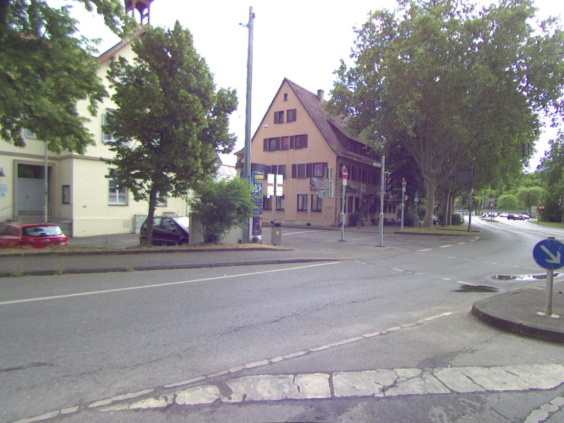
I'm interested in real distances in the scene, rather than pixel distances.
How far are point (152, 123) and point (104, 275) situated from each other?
4588mm

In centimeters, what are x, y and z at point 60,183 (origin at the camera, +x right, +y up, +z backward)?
(-1365, 169, -2218)

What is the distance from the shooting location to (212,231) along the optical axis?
1175cm

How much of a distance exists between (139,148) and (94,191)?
11625 mm

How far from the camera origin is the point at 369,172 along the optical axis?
3923cm

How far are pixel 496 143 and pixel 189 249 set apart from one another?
25.8 metres

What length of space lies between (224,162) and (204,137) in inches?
1483

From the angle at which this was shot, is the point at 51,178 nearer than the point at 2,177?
No

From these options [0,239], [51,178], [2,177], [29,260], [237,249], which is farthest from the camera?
[51,178]

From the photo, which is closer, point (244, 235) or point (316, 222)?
point (244, 235)

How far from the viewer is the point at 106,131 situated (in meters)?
12.8

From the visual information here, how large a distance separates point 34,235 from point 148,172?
463 centimetres

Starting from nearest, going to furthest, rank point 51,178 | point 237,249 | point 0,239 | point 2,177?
point 237,249 → point 0,239 → point 2,177 → point 51,178

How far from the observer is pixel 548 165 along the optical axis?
6999 centimetres

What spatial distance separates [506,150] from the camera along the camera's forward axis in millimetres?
30625

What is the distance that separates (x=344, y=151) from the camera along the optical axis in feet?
111

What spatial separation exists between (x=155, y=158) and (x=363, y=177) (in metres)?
30.1

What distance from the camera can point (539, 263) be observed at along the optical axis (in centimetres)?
475

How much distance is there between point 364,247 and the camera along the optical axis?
14060 mm

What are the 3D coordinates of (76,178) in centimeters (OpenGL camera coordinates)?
(-1205, 186, -2107)

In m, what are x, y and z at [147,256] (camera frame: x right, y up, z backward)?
(-3.54, -1.13, -9.35)

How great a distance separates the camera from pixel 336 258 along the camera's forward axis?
10720 mm

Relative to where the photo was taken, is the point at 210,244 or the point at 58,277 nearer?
the point at 58,277
